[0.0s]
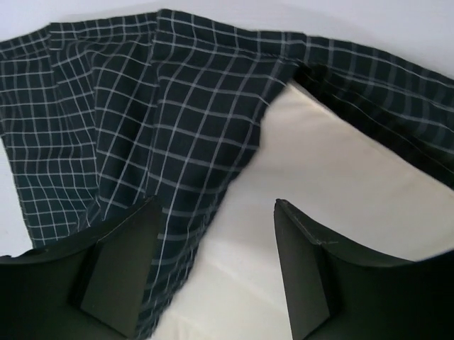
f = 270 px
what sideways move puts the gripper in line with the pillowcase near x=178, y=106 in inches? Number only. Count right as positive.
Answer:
-1.0
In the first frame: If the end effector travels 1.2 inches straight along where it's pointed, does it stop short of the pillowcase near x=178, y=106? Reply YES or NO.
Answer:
YES
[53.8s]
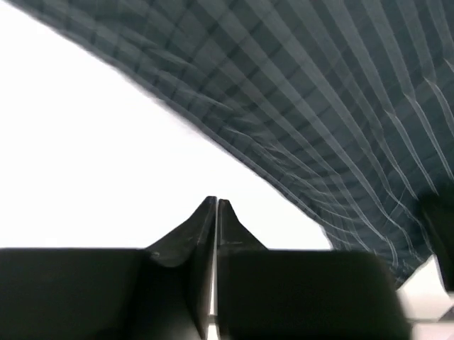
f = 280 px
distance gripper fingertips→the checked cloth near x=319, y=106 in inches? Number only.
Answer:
5.5
